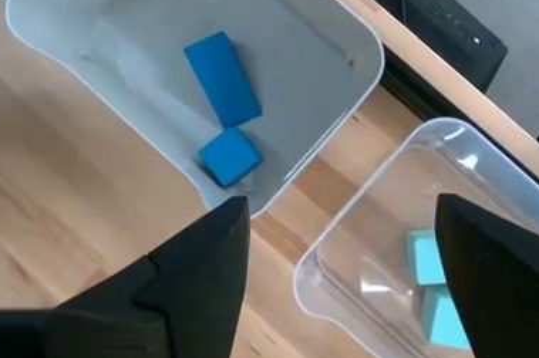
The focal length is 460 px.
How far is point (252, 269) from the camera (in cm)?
34.0
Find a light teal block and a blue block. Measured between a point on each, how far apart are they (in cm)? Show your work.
Light teal block: pixel (424, 260), depth ≈ 30.0 cm
Blue block: pixel (212, 56), depth ≈ 31.7 cm
Offset across the image ≈ 19.7 cm
Depth offset = 31.7 - 30.0 = 1.7 cm
Total distance = √(offset across the image² + depth offset²) = √(19.7² + 1.7²) = 19.8 cm
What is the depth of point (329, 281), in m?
0.340
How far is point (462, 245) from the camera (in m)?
0.090
